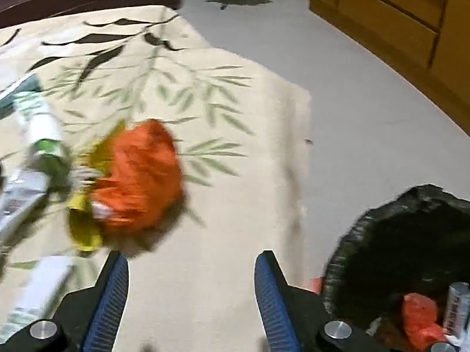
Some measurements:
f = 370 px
### Does the right half of the photo contain less or more of the orange bag at [144, 183] than the left half?
less

### One statement says the orange bag at [144, 183] is right of the image centre; another says it is left. Which should be rejected, the second or the first?
the first

